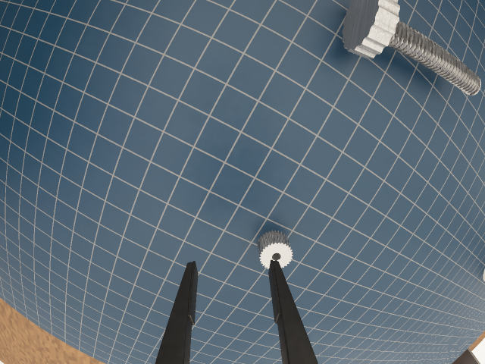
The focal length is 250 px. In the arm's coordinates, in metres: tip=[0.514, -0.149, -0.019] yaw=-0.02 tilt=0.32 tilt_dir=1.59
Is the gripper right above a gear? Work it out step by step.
Gear: at (274, 246)
Going straight down, the gripper lands at: (232, 210)
Error right in the picture ≈ 0.028 m
Error up in the picture ≈ -0.019 m
Picture right, in the arm's axes = (cos(yaw), sin(yaw)) = (cos(-0.02), sin(-0.02)) = (1.000, -0.020)
Picture up, in the arm's axes = (-sin(yaw), cos(yaw)) = (0.020, 1.000)
Move = error right × picture right + error up × picture up = 0.028 × (1.000, -0.020) + (-0.019) × (0.020, 1.000) = (0.028, -0.020) m
Goal = tip + move = (0.514, -0.149) + (0.028, -0.020) = (0.542, -0.169) m
Distance to move = √(0.028² + (-0.020)²) = 0.034 m
Lined up (within 0.02 m)? 0.034 ≥ 0.02, so no
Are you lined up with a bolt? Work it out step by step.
Bolt: at (376, 32)
Going straight down, the gripper lands at: (232, 210)
Error right in the picture ≈ 0.075 m
Error up in the picture ≈ 0.117 m
Picture right, in the arm's axes = (cos(yaw), sin(yaw)) = (cos(-0.02), sin(-0.02)) = (1.000, -0.020)
Picture up, in the arm's axes = (-sin(yaw), cos(yaw)) = (0.020, 1.000)
Move = error right × picture right + error up × picture up = 0.075 × (1.000, -0.020) + 0.117 × (0.020, 1.000) = (0.077, 0.116) m
Goal = tip + move = (0.514, -0.149) + (0.077, 0.116) = (0.591, -0.033) m
Distance to move = √(0.077² + 0.116²) = 0.139 m
Lined up (within 0.02 m)? 0.139 ≥ 0.02, so no
